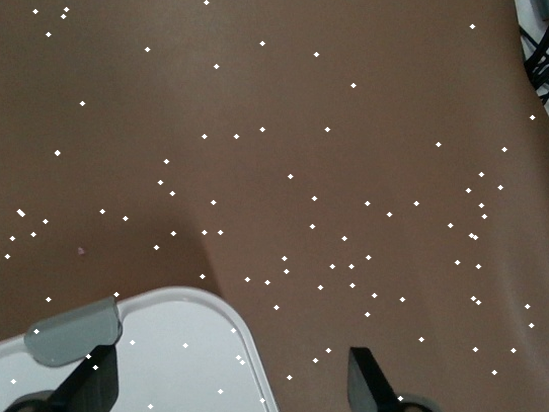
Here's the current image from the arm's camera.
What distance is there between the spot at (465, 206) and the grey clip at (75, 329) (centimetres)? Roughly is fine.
45 centimeters.
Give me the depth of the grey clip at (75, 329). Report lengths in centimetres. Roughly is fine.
26 centimeters.
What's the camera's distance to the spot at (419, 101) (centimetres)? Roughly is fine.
49 centimeters.
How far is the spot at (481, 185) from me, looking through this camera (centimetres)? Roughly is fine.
50 centimeters.
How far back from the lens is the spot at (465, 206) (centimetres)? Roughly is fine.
49 centimeters.
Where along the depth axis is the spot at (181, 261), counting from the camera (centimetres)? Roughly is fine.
43 centimeters.
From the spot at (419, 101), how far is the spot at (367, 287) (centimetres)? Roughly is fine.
23 centimeters.
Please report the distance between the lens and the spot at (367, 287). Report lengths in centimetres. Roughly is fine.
47 centimeters.
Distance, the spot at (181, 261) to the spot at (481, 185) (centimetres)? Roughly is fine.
38 centimeters.
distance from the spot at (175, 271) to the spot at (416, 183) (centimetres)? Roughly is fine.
30 centimeters.
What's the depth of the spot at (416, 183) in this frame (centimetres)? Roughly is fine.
48 centimeters.
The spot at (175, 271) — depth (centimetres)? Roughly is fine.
43 centimeters.
